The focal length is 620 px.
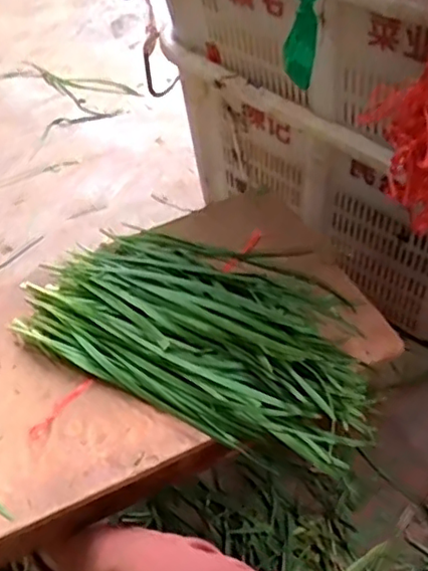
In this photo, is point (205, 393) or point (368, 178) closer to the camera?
point (205, 393)

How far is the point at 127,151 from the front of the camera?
4.084 feet

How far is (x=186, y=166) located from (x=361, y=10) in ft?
1.946

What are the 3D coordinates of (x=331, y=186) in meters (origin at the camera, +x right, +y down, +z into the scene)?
(0.159, -0.133, 0.858)

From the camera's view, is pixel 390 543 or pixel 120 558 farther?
pixel 390 543

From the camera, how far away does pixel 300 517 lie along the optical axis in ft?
2.653

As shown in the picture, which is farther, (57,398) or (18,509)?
(57,398)

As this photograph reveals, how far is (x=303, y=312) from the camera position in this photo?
2.184ft

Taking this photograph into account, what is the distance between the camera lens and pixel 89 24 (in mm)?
1479

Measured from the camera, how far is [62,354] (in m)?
0.633

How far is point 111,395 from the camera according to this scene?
0.624m

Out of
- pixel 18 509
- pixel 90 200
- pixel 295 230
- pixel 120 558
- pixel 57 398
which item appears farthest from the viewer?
pixel 90 200

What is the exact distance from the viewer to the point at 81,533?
2.158 ft

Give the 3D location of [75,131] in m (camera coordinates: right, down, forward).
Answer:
(-0.279, -0.307, 1.276)

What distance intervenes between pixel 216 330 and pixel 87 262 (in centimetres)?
17.3

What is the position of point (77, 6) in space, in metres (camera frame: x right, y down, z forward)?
(-0.321, -0.651, 1.519)

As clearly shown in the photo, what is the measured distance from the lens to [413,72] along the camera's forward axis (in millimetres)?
666

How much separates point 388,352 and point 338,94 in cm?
31.6

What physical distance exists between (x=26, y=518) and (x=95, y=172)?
2.619 ft

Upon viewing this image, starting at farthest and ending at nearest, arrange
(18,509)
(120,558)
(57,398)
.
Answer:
(57,398) > (18,509) > (120,558)

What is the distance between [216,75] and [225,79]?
0.026 m

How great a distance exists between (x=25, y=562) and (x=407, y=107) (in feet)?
2.135

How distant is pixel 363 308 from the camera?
2.217 feet
